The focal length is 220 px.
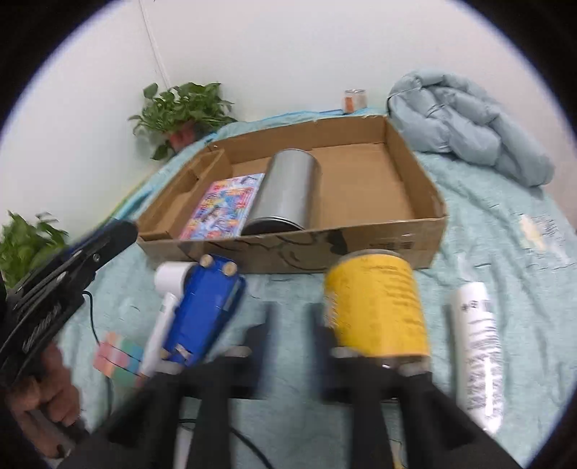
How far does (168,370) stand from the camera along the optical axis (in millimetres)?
67

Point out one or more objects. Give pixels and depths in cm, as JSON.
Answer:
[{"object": "yellow can", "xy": [375, 306], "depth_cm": 12.4}, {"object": "blue toy car", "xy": [205, 310], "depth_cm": 20.9}]

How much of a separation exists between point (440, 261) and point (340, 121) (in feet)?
1.163

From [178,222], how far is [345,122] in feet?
1.256

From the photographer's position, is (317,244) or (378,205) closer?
(317,244)

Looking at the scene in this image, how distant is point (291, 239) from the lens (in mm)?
212

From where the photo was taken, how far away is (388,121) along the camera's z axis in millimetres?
361

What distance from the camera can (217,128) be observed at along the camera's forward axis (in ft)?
2.858

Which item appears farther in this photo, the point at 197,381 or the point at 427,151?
the point at 427,151

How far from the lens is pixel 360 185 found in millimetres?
340

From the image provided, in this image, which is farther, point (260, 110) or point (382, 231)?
point (260, 110)

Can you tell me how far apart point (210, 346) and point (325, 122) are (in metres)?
0.460

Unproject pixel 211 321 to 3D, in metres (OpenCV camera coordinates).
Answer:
(-0.078, 0.072, 0.202)

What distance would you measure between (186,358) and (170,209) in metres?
0.274

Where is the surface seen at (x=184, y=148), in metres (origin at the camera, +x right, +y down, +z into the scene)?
(-0.477, -0.452, 0.841)

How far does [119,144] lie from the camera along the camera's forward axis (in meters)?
0.652

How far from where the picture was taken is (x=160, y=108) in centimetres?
68.8

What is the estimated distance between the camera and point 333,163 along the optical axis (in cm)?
40.5
